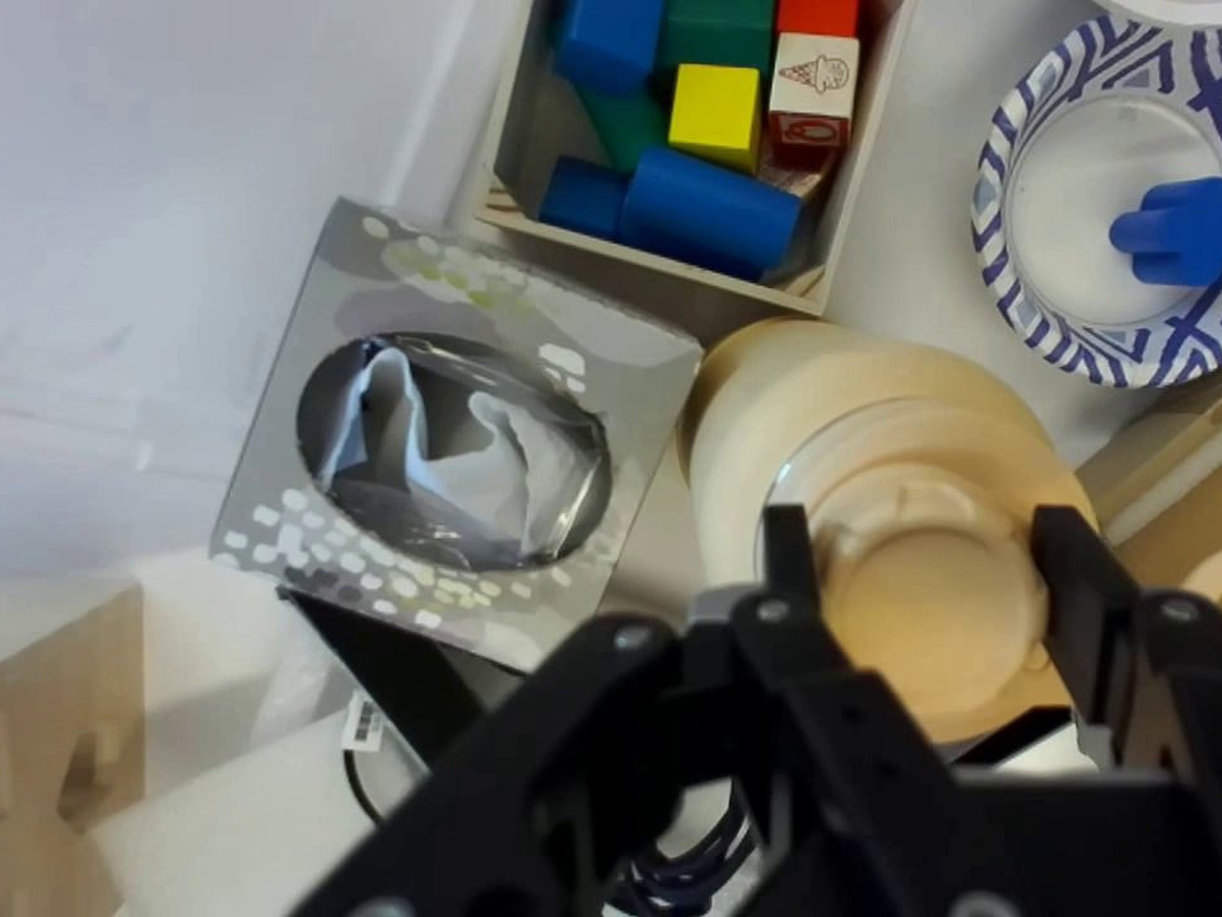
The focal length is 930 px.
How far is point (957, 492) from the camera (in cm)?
16.4
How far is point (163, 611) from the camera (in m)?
0.417
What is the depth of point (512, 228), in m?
0.333
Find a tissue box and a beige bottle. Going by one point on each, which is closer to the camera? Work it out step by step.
Tissue box: at (476, 392), depth: about 26.2 cm
Beige bottle: at (849, 424), depth: about 18.5 cm
Compare the depths: 18.5 < 26.2
Answer: beige bottle
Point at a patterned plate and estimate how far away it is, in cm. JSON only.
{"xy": [1217, 74], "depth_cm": 39.1}
